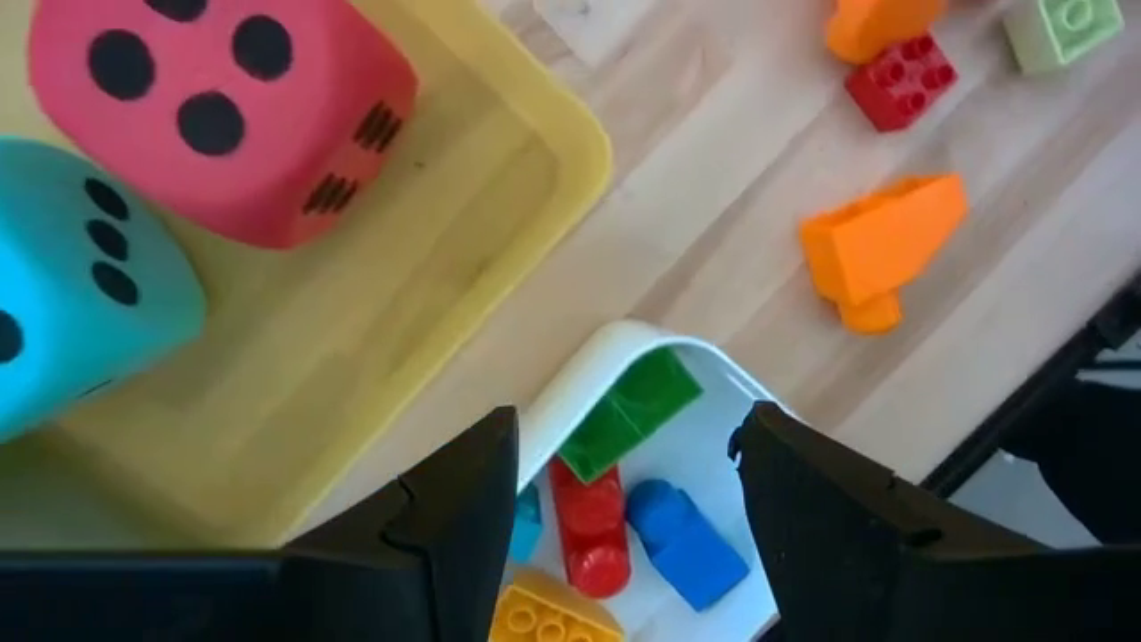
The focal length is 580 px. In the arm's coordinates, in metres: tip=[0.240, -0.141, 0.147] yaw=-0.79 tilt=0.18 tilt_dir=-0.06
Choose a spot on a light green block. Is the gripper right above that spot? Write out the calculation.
Light green block: pixel (1056, 32)
Spot straight below the gripper: (551, 289)
Gap right in the picture ≈ 0.219 m
Gap up in the picture ≈ 0.111 m
Picture right, in the arm's axes = (cos(yaw), sin(yaw)) = (cos(-0.79), sin(-0.79)) = (0.704, -0.710)
Picture up, in the arm's axes = (-sin(yaw), cos(yaw)) = (0.710, 0.704)
Move = gap right × picture right + gap up × picture up = 0.219 × (0.704, -0.710) + 0.111 × (0.710, 0.704) = (0.233, -0.077) m
New position = tip + move = (0.240, -0.141) + (0.233, -0.077) = (0.473, -0.218) m
Length of the move = √(0.233² + (-0.077)²) = 0.245 m
Lined up (within 0.02 m)? 0.245 ≥ 0.02, so no
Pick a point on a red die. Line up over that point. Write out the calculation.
Red die: pixel (236, 100)
Spot straight below the gripper: (551, 289)
Gap right in the picture ≈ -0.094 m
Gap up in the picture ≈ 0.069 m
Picture right, in the arm's axes = (cos(yaw), sin(yaw)) = (cos(-0.79), sin(-0.79)) = (0.704, -0.710)
Picture up, in the arm's axes = (-sin(yaw), cos(yaw)) = (0.710, 0.704)
Move = gap right × picture right + gap up × picture up = -0.094 × (0.704, -0.710) + 0.069 × (0.710, 0.704) = (-0.017, 0.115) m
New position = tip + move = (0.240, -0.141) + (-0.017, 0.115) = (0.223, -0.026) m
Length of the move = √((-0.017)² + 0.115²) = 0.116 m
Already lined up (within 0.02 m)? 0.116 ≥ 0.02, so no
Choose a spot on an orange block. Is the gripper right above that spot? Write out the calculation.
Orange block: pixel (874, 241)
Spot straight below the gripper: (551, 289)
Gap right in the picture ≈ 0.136 m
Gap up in the picture ≈ 0.023 m
Picture right, in the arm's axes = (cos(yaw), sin(yaw)) = (cos(-0.79), sin(-0.79)) = (0.704, -0.710)
Picture up, in the arm's axes = (-sin(yaw), cos(yaw)) = (0.710, 0.704)
Move = gap right × picture right + gap up × picture up = 0.136 × (0.704, -0.710) + 0.023 × (0.710, 0.704) = (0.112, -0.080) m
New position = tip + move = (0.240, -0.141) + (0.112, -0.080) = (0.352, -0.221) m
Length of the move = √(0.112² + (-0.080)²) = 0.138 m
Lined up (within 0.02 m)? 0.138 ≥ 0.02, so no
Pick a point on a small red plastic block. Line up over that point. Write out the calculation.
Small red plastic block: pixel (897, 86)
Spot straight below the gripper: (551, 289)
Gap right in the picture ≈ 0.149 m
Gap up in the picture ≈ 0.088 m
Picture right, in the arm's axes = (cos(yaw), sin(yaw)) = (cos(-0.79), sin(-0.79)) = (0.704, -0.710)
Picture up, in the arm's axes = (-sin(yaw), cos(yaw)) = (0.710, 0.704)
Move = gap right × picture right + gap up × picture up = 0.149 × (0.704, -0.710) + 0.088 × (0.710, 0.704) = (0.167, -0.044) m
New position = tip + move = (0.240, -0.141) + (0.167, -0.044) = (0.407, -0.185) m
Length of the move = √(0.167² + (-0.044)²) = 0.173 m
Already lined up (within 0.02 m)? 0.173 ≥ 0.02, so no
